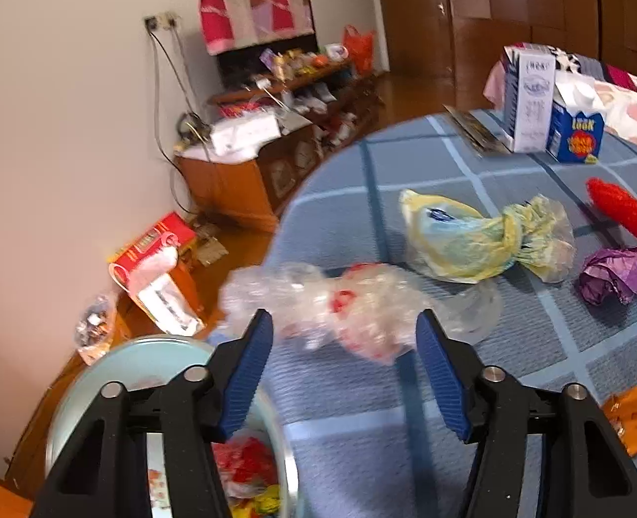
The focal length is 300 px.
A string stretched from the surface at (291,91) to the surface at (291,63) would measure 0.190 m.
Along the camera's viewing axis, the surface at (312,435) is 0.134 m out.
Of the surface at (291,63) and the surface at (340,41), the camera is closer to the surface at (291,63).
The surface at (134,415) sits 0.064 m from the camera.
